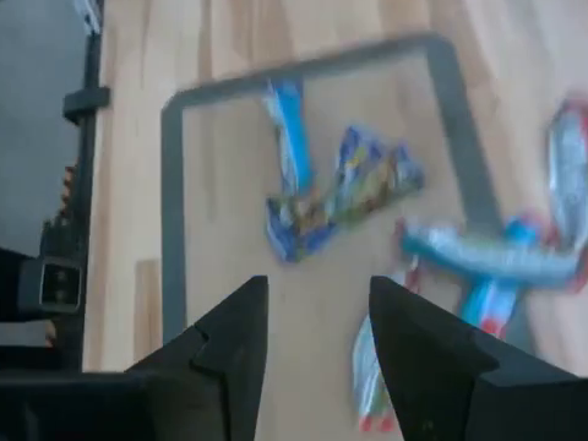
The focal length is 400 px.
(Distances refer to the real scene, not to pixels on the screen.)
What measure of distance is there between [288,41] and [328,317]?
0.28 m

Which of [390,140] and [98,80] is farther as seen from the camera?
[98,80]

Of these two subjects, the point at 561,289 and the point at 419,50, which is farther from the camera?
the point at 419,50

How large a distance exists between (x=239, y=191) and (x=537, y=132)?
259 mm

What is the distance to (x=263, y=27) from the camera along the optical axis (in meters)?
0.42

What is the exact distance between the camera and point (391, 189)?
326mm

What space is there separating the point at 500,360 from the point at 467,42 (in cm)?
37.8

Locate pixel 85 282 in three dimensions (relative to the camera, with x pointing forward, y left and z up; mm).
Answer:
(382, 205, -61)

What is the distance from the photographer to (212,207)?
377 millimetres

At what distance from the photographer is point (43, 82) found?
47.3cm

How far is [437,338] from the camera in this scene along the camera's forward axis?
0.07 meters

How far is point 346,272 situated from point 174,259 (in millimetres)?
160

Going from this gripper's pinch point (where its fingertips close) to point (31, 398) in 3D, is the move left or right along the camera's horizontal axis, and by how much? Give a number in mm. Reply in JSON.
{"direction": "left", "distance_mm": 31}

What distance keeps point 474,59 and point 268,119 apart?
0.638 feet

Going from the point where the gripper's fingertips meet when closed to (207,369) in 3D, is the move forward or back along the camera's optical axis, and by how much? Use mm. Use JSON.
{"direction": "back", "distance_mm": 51}

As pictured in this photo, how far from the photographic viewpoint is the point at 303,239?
0.33 metres

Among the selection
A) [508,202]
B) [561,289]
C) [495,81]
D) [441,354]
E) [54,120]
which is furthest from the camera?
[54,120]

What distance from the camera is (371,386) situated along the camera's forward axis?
282 mm

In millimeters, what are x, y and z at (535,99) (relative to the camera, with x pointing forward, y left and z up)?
(339, -203, 101)

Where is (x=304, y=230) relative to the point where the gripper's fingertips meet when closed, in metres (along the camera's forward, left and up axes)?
(0.217, -0.001, 0.011)

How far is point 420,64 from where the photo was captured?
371 mm

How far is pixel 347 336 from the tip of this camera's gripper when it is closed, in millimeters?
224

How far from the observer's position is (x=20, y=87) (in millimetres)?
1703

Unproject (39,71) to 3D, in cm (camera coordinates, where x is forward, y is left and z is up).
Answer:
(48.2, 31.6, 18.5)

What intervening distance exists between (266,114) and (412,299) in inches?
13.00

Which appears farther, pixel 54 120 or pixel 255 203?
pixel 54 120

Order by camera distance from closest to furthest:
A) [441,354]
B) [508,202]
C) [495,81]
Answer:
[441,354]
[508,202]
[495,81]
